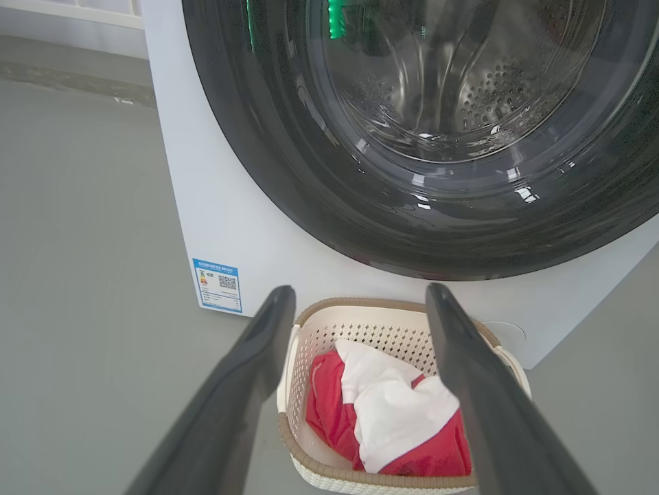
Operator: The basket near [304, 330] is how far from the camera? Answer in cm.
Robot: 47.2 centimetres
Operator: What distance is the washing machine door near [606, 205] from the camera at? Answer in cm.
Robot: 33.6 centimetres
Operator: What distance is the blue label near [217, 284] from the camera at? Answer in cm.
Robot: 54.9 centimetres
